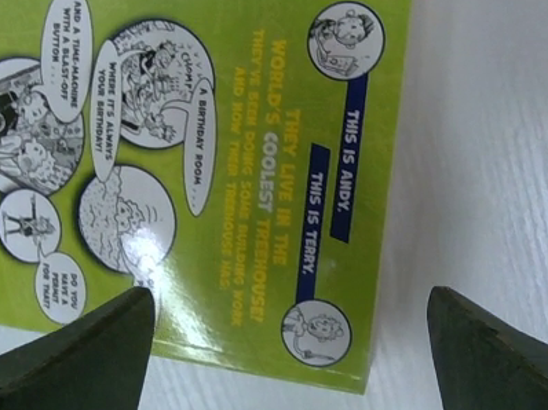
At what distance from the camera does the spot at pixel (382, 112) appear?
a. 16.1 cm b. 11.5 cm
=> a. 16.1 cm
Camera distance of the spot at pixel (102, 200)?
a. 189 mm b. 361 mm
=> a. 189 mm
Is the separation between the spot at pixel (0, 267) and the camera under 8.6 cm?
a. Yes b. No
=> b. No
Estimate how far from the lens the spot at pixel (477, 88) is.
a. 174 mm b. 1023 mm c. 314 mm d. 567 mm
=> a. 174 mm
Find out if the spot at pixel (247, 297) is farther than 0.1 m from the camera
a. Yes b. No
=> a. Yes
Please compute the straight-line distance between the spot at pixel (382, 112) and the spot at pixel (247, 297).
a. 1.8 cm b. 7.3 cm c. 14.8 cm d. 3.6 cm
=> b. 7.3 cm
